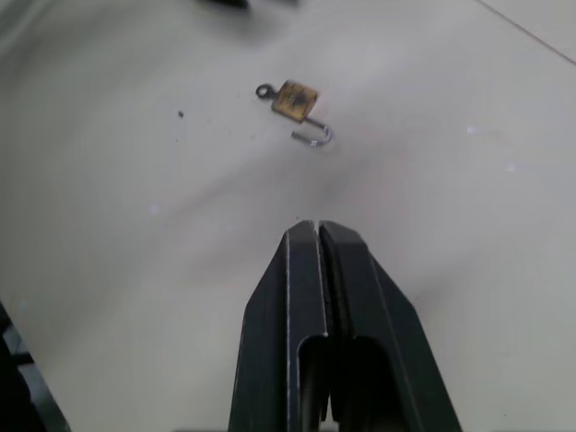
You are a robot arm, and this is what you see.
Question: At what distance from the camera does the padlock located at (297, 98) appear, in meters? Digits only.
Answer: 0.246

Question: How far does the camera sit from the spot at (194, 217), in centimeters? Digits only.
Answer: 21.4

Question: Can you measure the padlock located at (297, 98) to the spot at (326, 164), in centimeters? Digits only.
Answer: 5.6

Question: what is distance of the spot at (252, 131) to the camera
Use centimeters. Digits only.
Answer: 23.8

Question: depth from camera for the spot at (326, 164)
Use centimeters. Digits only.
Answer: 22.5

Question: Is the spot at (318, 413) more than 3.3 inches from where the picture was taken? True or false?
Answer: false

